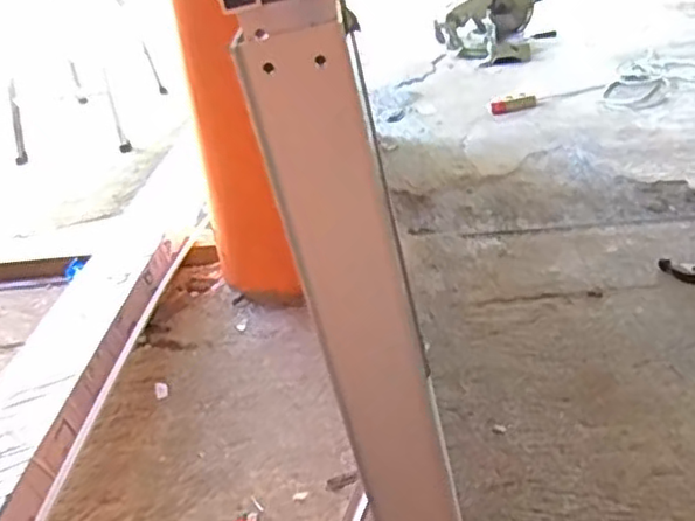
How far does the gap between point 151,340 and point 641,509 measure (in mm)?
923

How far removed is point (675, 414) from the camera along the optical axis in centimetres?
111.6

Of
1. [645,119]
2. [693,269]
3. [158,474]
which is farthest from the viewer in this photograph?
[645,119]

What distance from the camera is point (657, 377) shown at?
1.195 meters

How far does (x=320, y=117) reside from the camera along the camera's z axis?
0.765 ft

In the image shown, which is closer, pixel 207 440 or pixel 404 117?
pixel 207 440

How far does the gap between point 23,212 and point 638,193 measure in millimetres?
1900

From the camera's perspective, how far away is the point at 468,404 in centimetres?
118.6

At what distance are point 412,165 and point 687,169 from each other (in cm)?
72.7

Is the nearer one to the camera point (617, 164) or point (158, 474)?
point (158, 474)

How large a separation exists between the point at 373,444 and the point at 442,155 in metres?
1.921

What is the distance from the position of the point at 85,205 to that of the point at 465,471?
74.72 inches

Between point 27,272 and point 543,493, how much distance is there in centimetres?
127.9

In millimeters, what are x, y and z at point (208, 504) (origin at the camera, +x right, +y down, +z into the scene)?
(-195, 341, 1051)

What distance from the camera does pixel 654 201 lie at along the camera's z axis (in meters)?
1.818

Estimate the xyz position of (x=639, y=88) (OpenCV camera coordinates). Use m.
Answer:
(1.033, -0.610, 2.600)

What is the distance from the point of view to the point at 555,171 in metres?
2.028

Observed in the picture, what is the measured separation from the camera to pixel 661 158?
79.36 inches

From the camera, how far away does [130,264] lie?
4.674 feet

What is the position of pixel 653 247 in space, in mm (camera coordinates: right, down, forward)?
(665, -29, 1595)

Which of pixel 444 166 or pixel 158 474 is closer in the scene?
pixel 158 474

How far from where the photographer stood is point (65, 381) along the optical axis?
1.080 m

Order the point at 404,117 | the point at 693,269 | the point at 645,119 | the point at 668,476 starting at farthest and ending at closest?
the point at 404,117 → the point at 645,119 → the point at 693,269 → the point at 668,476
